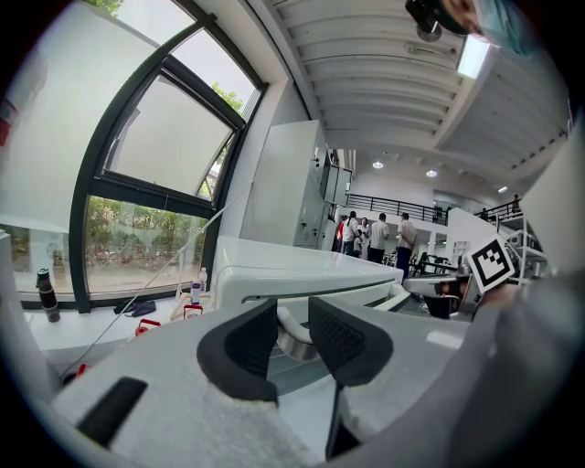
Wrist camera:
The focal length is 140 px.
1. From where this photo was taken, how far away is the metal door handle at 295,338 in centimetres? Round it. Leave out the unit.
9
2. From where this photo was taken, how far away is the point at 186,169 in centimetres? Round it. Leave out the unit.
83
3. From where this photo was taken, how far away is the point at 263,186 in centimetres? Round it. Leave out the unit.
92
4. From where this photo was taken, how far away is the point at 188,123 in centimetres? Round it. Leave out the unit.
71
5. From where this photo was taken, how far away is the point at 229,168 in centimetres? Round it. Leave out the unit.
104
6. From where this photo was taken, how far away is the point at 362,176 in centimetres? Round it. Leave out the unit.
586
